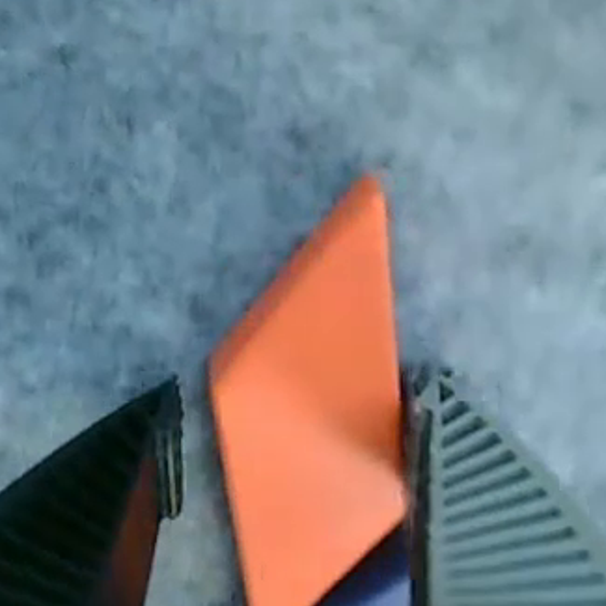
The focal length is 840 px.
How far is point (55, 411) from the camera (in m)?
0.12
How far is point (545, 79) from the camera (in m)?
0.10
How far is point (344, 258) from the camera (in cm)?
10.3
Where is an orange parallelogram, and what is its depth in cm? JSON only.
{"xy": [303, 375], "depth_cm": 10.9}
